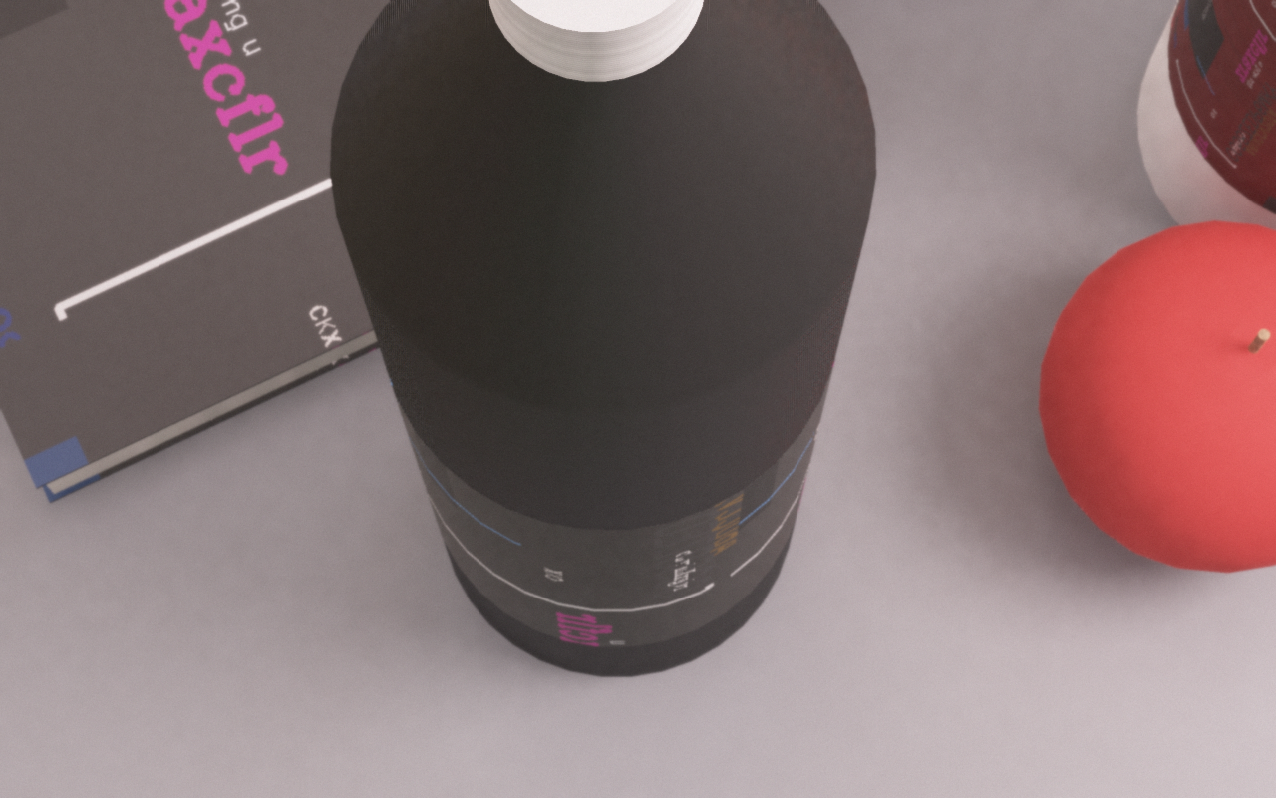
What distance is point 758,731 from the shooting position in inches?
24.23

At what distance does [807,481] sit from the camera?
633 millimetres

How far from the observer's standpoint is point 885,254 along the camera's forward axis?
25.58 inches

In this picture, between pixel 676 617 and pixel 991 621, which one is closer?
pixel 676 617

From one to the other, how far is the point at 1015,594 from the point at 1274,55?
0.150 meters

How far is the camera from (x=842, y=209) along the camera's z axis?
39.7 cm

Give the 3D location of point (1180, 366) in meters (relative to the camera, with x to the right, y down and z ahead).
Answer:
(0.120, -0.007, 0.564)

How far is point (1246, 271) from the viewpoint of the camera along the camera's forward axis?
571 millimetres

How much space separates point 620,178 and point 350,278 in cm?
27.9

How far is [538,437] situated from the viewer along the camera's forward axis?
1.358ft

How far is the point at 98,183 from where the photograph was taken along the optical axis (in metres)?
0.639

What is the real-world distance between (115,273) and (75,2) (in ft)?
0.246

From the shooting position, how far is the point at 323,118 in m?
0.644

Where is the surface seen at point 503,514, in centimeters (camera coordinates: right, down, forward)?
(-2.5, 2.2, 47.8)

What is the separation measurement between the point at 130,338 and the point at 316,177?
6.2 cm

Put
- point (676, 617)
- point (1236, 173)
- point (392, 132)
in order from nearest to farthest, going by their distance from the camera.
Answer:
point (392, 132), point (676, 617), point (1236, 173)

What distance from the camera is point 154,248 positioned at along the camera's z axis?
63.4 centimetres

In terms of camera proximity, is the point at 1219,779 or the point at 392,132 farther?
the point at 1219,779

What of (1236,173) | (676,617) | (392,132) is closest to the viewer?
(392,132)

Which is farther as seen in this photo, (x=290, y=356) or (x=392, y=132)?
(x=290, y=356)

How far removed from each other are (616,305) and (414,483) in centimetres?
26.1

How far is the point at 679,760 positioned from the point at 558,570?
12.0 cm

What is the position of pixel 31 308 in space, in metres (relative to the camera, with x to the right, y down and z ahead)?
(-0.150, -0.022, 0.630)
